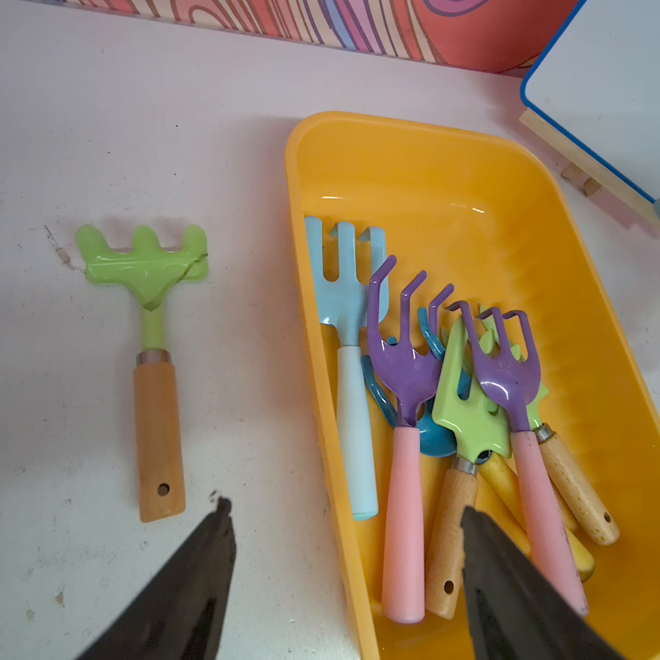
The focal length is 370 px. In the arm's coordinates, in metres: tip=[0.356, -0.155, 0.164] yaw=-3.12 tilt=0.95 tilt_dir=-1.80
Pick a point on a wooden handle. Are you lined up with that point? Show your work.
Wooden handle: at (443, 581)
Spot straight below the gripper: (263, 520)
Offset right in the image ≈ 0.109 m
Offset up in the image ≈ -0.031 m
Image right, in the arm's axes = (cos(yaw), sin(yaw)) = (cos(-3.12), sin(-3.12)) = (-1.000, -0.022)
Image up, in the arm's axes = (-sin(yaw), cos(yaw)) = (0.022, -1.000)
Move = offset right * image right + offset up * image up = 0.109 * (-1.000, -0.022) + (-0.031) * (0.022, -1.000) = (-0.110, 0.029) m
Target = tip + move = (0.356, -0.155) + (-0.110, 0.029) = (0.246, -0.126) m
Length of the move = sqrt((-0.110)^2 + 0.029^2) = 0.114 m
Lined up (within 0.02 m)? 0.114 >= 0.02, so no
